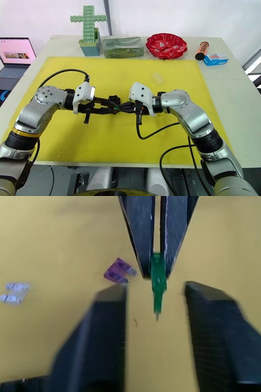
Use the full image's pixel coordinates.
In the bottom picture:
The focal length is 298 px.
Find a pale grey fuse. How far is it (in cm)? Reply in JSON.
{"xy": [12, 294], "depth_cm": 21.8}
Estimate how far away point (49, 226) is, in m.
0.263
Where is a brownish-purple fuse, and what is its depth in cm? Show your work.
Location: (119, 271)
Opposite edges: (110, 265), (128, 280)
Apparent size = √((128 - 110)² + (280 - 265)²) = 23 px
True size ≈ 1.8 cm
Depth = focal length · true size / apparent size = 298 · 1.8 / 23 = 23.3 cm
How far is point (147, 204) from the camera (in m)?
0.102
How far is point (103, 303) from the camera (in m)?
0.080
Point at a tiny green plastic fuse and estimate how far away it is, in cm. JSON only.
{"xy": [157, 285], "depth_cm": 10.1}
